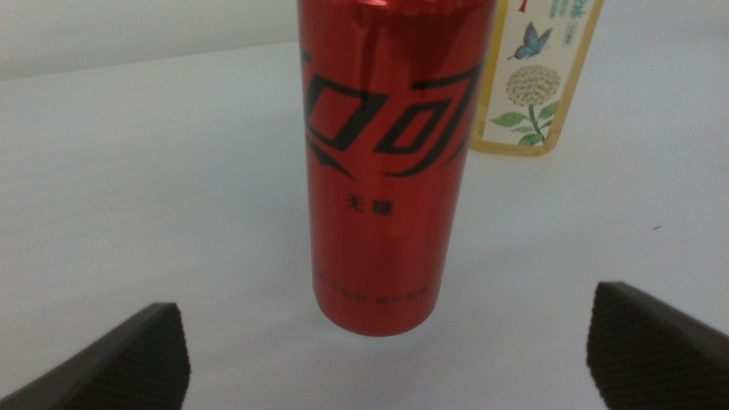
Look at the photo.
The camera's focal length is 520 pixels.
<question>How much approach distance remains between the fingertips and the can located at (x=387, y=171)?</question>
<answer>~5.1 centimeters</answer>
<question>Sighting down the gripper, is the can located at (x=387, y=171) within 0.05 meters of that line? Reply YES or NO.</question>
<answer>YES</answer>
